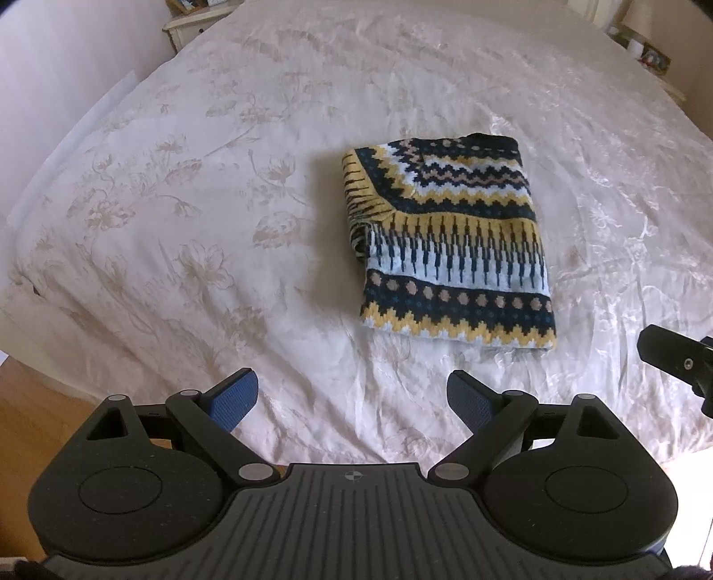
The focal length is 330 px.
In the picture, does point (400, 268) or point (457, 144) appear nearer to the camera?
point (400, 268)

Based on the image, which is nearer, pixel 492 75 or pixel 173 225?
pixel 173 225

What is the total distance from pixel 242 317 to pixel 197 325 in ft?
0.153

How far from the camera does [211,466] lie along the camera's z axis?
0.065 m

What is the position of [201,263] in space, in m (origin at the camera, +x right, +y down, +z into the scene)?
(-0.157, -0.036, 0.326)

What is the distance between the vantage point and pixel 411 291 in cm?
28.1

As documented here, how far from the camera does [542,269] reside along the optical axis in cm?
28.5

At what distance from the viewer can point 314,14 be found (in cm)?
71.0

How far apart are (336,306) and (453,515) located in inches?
10.32

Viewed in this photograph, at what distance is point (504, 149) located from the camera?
1.173ft

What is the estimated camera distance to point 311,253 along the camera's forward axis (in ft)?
1.098

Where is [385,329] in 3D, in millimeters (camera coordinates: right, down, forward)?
(28, 26, 270)

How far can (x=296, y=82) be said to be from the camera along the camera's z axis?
19.69 inches

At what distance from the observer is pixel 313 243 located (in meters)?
0.341

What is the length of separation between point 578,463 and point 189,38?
6.228ft

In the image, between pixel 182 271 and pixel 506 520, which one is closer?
pixel 506 520

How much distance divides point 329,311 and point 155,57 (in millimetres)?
1655

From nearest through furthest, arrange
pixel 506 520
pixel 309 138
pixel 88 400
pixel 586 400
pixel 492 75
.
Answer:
pixel 506 520, pixel 586 400, pixel 88 400, pixel 309 138, pixel 492 75

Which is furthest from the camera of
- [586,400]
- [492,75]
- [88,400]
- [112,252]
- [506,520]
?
[492,75]

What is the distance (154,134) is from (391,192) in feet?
1.379

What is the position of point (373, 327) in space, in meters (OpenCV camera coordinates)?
(0.019, 0.025, 0.271)

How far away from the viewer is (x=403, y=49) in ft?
1.869

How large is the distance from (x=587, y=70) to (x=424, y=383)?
38.96 inches
